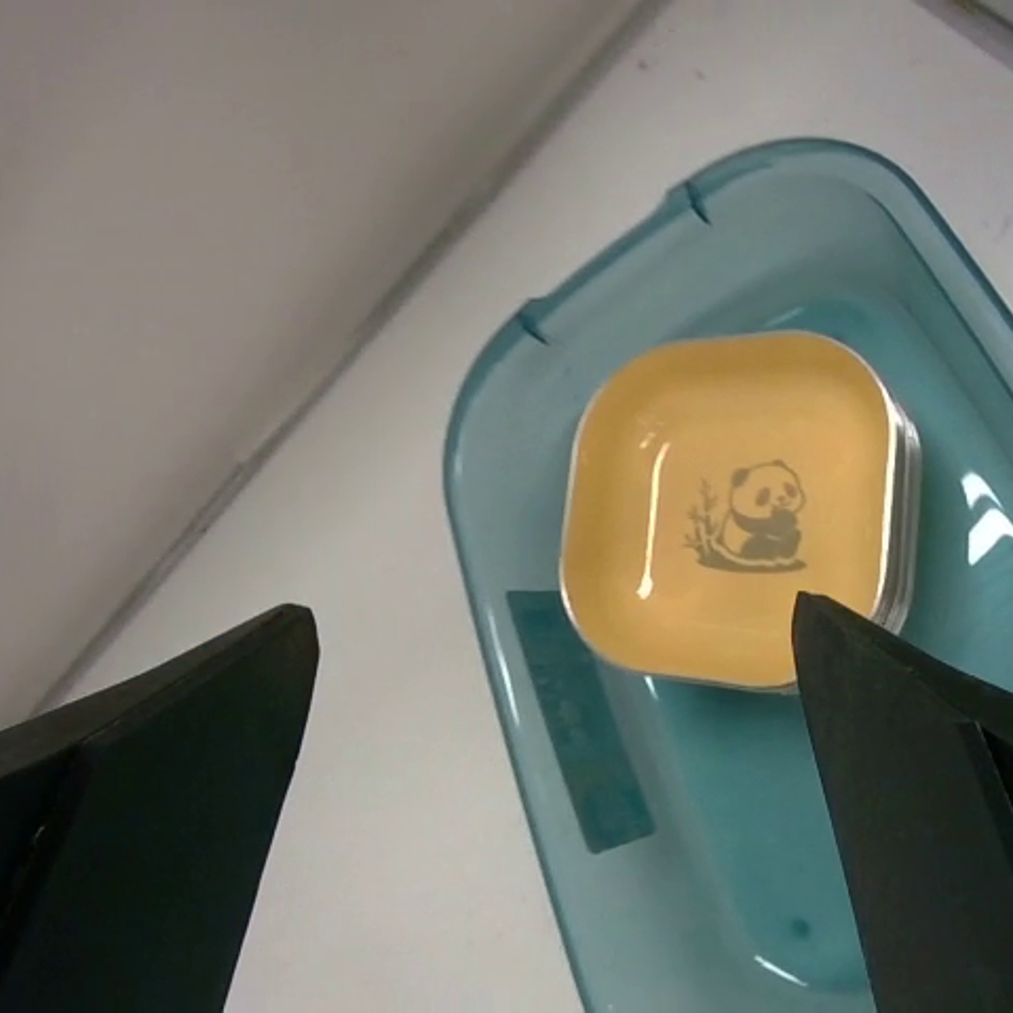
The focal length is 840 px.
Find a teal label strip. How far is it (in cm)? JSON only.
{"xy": [583, 720], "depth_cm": 38.3}
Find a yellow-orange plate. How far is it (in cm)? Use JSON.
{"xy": [737, 509], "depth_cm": 35.0}
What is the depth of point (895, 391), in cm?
37.6
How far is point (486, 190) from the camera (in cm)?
56.9
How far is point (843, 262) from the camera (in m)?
0.387
